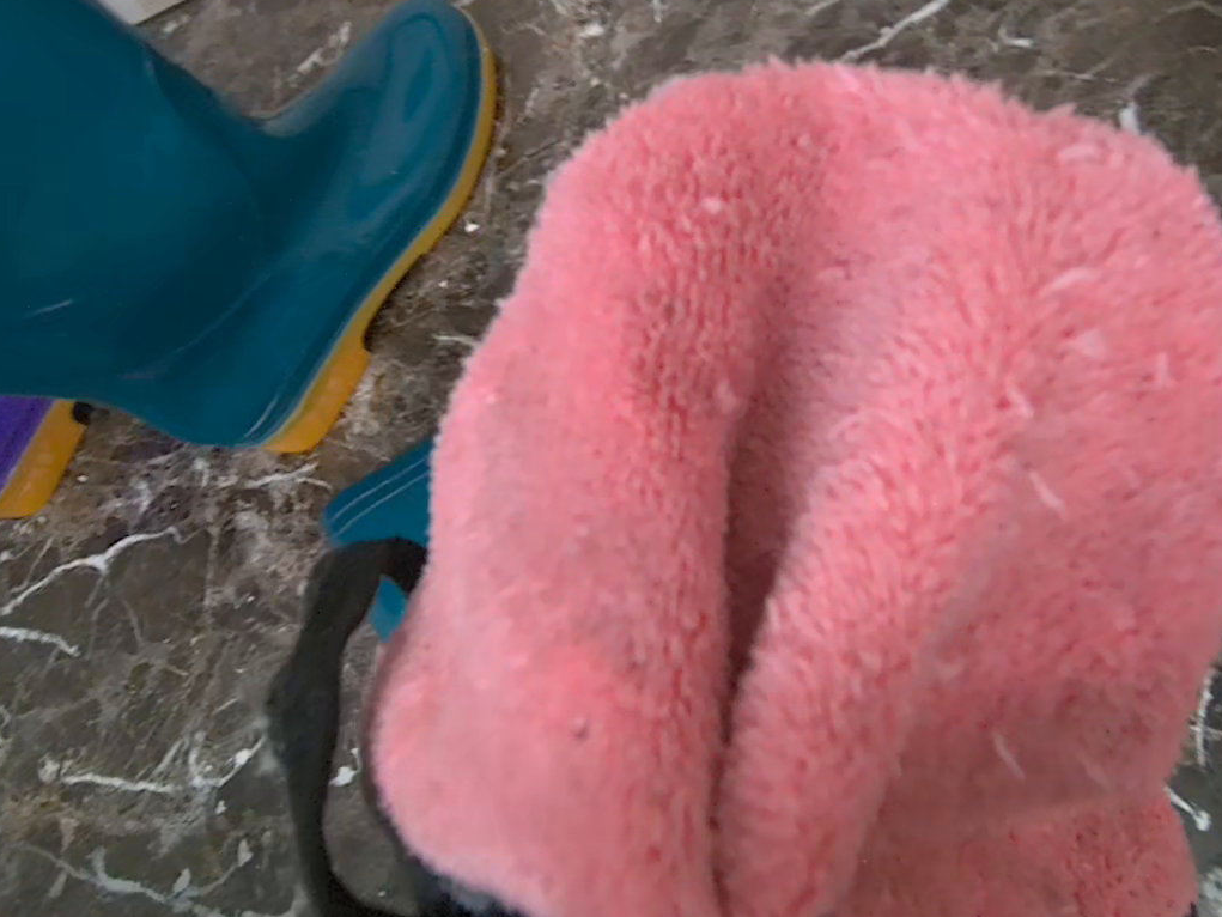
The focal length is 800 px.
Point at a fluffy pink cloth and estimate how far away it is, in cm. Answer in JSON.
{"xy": [859, 465], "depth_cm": 8.1}
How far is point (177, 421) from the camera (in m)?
0.363
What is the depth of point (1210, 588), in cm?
9.2
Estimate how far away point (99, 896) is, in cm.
39.5
